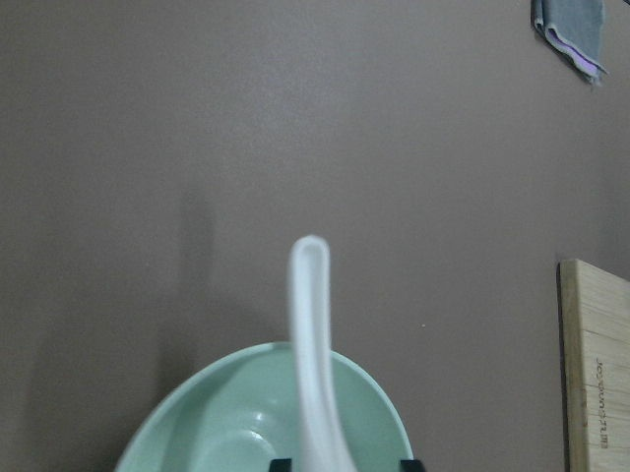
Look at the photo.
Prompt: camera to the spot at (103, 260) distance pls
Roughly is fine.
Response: Its depth is about 8 in.

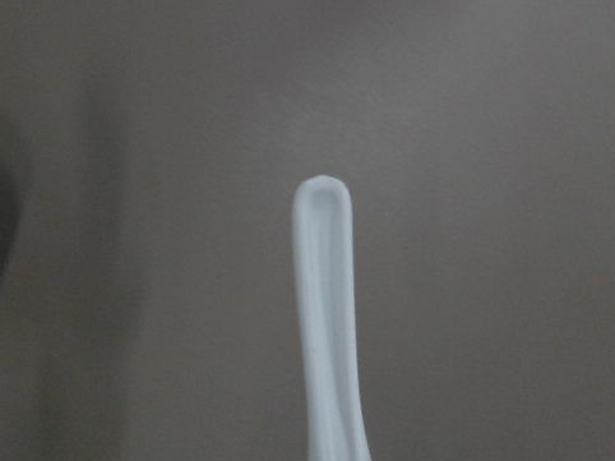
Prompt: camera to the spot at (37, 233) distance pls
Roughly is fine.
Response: Its depth is about 9 in.

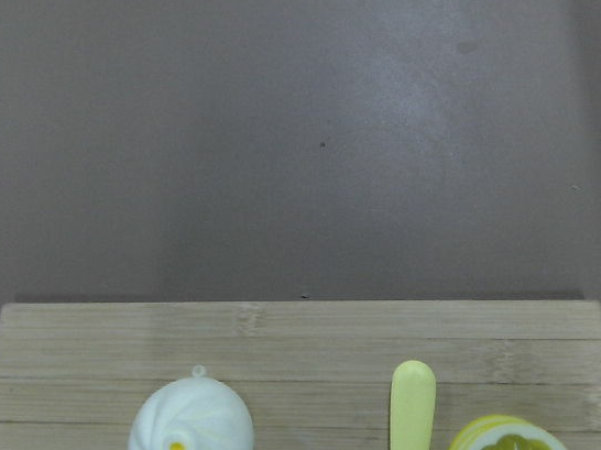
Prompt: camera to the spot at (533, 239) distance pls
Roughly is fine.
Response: Its depth is about 11 in.

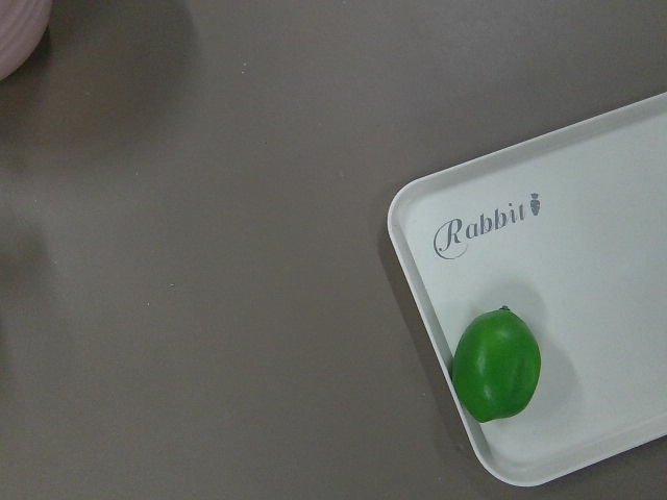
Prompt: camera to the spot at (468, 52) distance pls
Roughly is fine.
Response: Its depth is about 15 in.

